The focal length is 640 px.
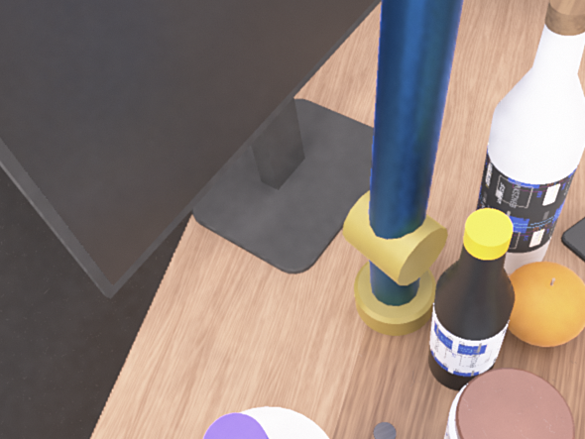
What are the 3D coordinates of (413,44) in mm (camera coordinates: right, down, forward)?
(71, -102, 379)

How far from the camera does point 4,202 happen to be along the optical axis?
2.079ft

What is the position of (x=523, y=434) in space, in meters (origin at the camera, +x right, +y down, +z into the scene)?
(0.162, 0.151, 0.448)

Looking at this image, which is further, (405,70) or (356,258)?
(356,258)

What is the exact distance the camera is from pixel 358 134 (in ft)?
2.570

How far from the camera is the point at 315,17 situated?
2.099 ft

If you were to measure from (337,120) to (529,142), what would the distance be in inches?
12.84

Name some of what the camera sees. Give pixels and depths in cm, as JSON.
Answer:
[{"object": "coin", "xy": [385, 433], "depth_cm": 58.3}]

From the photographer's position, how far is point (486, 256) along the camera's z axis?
42.9cm

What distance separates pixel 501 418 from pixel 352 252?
0.917ft

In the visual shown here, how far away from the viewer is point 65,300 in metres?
0.758

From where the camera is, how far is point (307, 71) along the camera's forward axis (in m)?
0.672

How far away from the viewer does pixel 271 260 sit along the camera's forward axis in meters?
0.698

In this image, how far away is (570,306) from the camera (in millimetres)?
561

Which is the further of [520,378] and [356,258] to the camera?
[356,258]

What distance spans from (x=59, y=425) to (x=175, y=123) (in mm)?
462

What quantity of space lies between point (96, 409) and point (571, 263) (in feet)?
2.055
